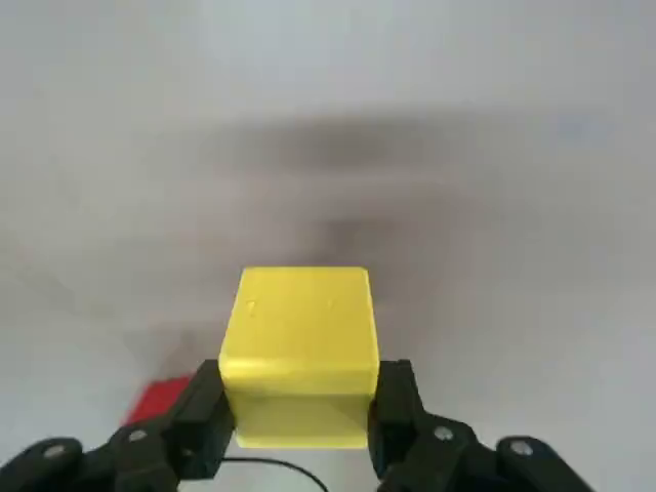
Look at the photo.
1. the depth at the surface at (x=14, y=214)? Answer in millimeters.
~278 mm.
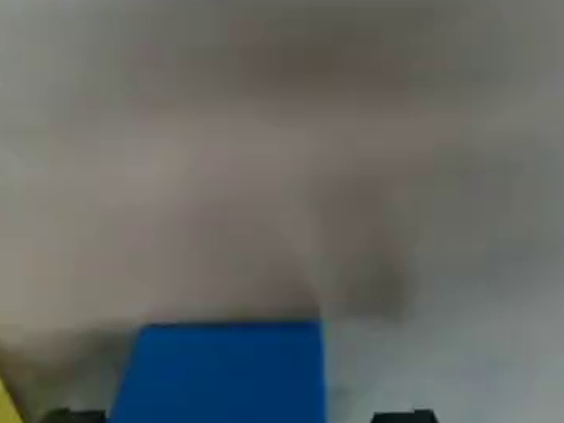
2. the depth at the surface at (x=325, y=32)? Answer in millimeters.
~131 mm.
